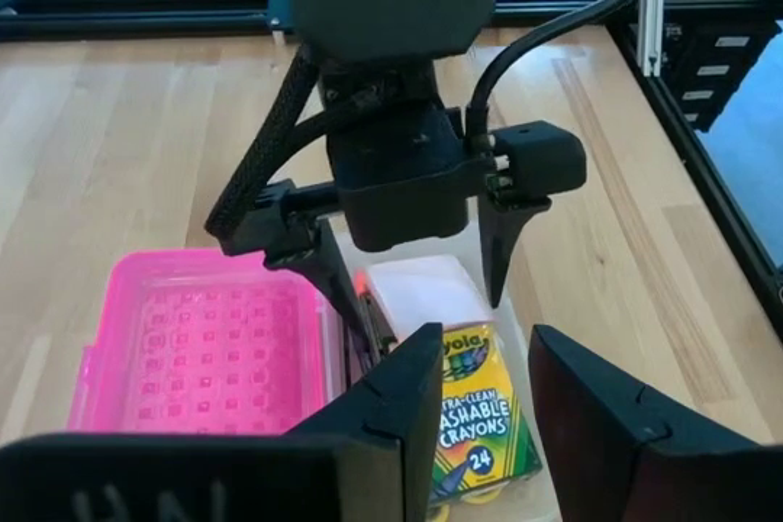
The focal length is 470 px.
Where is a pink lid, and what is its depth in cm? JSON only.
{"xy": [195, 341], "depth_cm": 33.7}
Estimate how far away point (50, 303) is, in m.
0.355
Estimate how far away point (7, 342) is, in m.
0.337
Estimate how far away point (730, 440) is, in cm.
5.8
